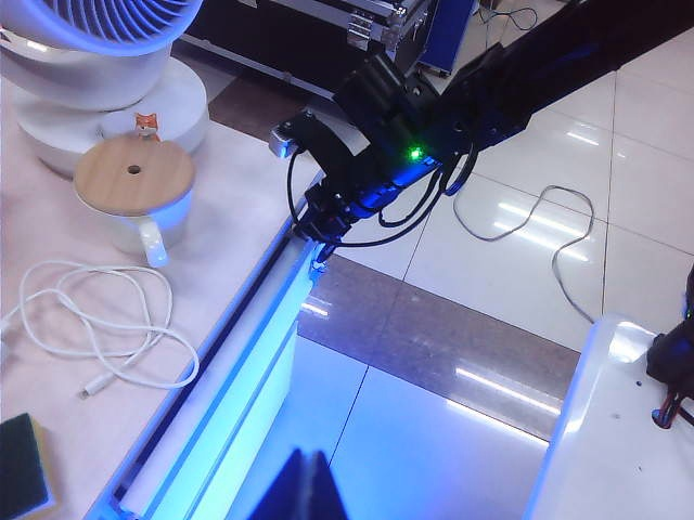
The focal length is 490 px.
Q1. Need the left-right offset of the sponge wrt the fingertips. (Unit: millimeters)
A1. 216 millimeters to the left.

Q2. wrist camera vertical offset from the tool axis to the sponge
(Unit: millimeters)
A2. 224 millimeters down.

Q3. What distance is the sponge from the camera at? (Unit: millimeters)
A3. 334 millimeters.

